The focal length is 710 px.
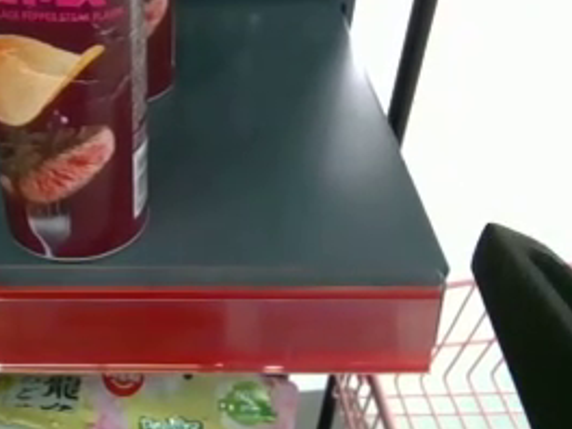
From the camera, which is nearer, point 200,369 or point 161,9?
point 200,369

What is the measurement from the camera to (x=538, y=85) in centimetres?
255.3

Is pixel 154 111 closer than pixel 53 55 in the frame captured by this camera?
No

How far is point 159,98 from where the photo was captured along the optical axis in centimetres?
41.9

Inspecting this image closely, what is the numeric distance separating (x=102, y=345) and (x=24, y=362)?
36 mm

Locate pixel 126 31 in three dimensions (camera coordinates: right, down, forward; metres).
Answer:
(-0.057, -0.064, 0.252)

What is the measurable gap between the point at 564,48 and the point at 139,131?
8.788 ft

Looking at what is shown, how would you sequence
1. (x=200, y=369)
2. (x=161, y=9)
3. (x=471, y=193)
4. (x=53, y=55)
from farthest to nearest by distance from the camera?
(x=471, y=193) → (x=161, y=9) → (x=200, y=369) → (x=53, y=55)

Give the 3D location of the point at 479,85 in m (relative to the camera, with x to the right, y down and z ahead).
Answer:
(0.598, -0.408, 2.524)

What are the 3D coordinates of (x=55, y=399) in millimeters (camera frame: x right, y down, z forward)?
(-234, 189, 692)

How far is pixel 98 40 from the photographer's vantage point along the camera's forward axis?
0.243m

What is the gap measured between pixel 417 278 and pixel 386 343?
0.031 m

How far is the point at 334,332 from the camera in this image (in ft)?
1.047

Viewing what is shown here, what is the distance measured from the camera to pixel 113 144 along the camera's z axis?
0.273m

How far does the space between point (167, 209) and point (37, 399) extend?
44.6 centimetres

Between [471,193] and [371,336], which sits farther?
[471,193]

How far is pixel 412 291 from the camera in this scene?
1.053ft

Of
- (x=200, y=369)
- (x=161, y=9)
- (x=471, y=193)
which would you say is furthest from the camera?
(x=471, y=193)

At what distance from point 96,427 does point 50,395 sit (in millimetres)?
169

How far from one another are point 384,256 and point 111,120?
5.29 inches

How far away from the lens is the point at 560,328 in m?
0.108

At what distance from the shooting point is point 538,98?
2.500m

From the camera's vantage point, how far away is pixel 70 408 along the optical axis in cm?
68.4
